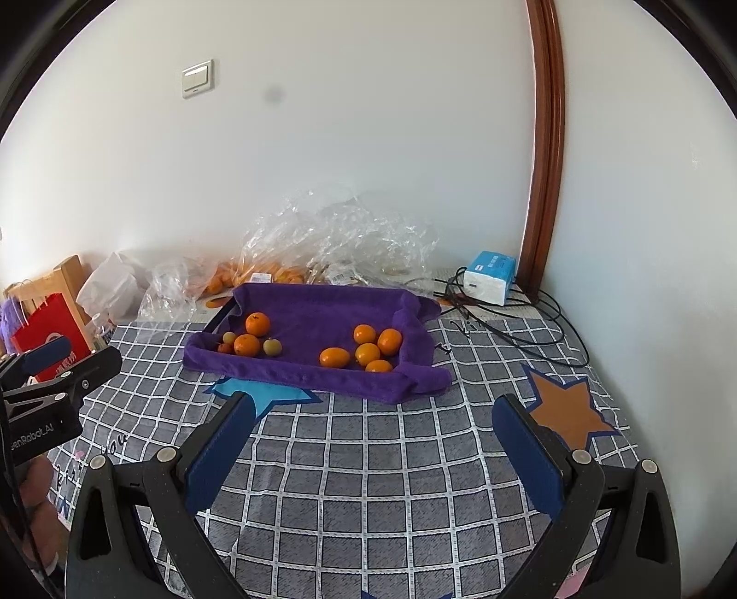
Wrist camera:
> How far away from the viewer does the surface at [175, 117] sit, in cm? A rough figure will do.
Approximately 43cm.
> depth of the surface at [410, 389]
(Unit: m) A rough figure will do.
Somewhere near 0.34m.
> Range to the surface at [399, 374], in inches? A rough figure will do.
Close to 13in.
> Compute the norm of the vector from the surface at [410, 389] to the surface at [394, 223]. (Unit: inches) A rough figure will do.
13in or so.
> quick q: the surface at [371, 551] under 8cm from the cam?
No
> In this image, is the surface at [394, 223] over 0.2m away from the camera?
Yes
